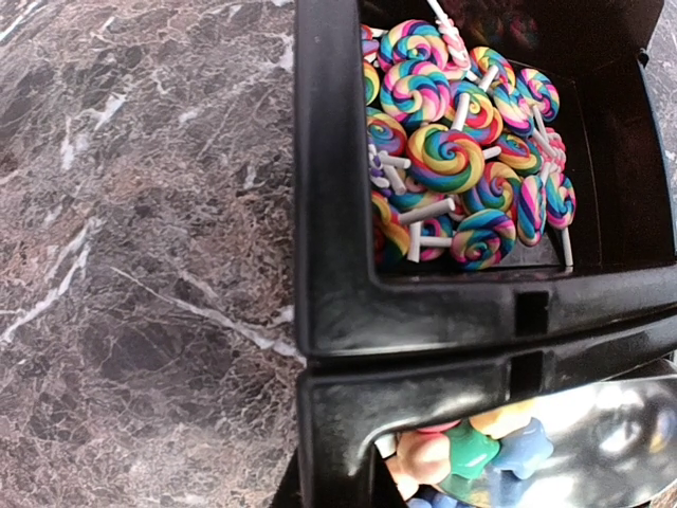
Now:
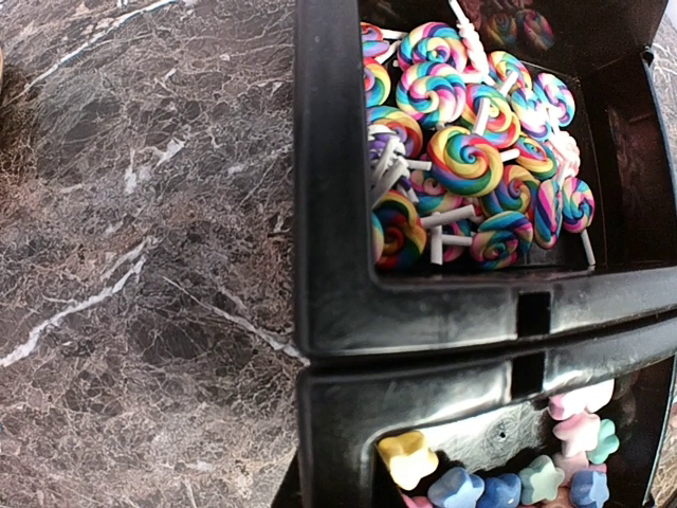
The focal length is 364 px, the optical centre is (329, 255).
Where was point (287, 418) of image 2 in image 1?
[289, 437]
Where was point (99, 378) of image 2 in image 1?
[60, 400]
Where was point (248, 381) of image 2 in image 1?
[231, 393]
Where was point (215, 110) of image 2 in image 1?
[160, 51]
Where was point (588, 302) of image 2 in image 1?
moved
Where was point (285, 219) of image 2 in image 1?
[257, 169]
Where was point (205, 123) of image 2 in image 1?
[149, 68]
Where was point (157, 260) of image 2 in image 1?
[102, 247]
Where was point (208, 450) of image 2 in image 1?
[196, 480]
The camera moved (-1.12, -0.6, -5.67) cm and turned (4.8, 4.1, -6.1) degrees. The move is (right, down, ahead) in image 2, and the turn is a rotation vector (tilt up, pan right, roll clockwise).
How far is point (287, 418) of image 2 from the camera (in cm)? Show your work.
Match in image 1: (289, 437)
Lens distortion: too large to triangulate
Estimated depth ≈ 18.4 cm
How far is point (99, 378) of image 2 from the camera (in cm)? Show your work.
Match in image 1: (60, 400)
Lens distortion: too large to triangulate
Estimated depth ≈ 16.9 cm
